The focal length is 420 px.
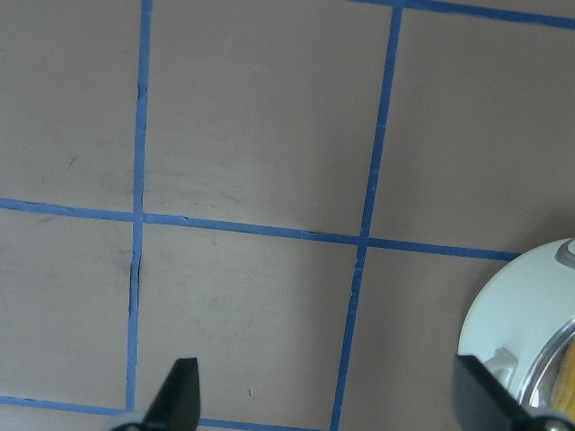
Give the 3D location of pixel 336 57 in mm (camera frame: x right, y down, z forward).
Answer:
(44, -154, 405)

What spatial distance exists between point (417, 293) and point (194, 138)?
28.8cm

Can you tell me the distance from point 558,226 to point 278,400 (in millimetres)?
362

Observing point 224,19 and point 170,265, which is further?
point 170,265

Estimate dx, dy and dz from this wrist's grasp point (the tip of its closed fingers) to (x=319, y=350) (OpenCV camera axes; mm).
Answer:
(20, 95, 307)

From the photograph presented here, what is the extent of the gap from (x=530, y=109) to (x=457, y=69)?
8.5cm

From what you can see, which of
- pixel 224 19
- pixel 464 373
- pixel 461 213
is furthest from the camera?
pixel 461 213

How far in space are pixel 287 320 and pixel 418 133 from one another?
0.242 meters

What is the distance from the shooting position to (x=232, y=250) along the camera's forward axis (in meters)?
0.444

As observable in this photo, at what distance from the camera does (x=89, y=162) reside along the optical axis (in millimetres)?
426

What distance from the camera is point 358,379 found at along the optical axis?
0.475 m

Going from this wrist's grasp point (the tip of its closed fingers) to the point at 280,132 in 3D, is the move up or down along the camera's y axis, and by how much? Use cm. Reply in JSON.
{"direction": "up", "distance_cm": 14.2}

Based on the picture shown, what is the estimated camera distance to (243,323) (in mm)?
461

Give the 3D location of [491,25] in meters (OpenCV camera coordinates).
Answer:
(0.193, -0.182, 0.399)

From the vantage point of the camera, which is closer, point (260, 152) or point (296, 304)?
point (260, 152)

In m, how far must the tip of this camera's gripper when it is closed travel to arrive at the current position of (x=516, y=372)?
0.254

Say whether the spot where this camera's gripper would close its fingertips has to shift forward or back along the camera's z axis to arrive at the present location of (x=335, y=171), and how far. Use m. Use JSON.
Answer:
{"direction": "forward", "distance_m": 0.267}

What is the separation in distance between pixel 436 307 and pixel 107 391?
38.6cm

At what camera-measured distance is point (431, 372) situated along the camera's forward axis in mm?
473

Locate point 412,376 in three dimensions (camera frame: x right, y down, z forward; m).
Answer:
(0.139, 0.185, 0.474)

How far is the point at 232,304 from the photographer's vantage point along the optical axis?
0.457 m

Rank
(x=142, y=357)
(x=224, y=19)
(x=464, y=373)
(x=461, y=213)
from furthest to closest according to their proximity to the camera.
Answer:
(x=142, y=357), (x=461, y=213), (x=224, y=19), (x=464, y=373)

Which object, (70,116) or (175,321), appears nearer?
(70,116)

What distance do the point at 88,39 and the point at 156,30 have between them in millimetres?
67

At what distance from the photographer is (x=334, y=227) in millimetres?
439

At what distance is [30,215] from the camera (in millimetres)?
437

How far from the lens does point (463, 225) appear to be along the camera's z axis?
439mm
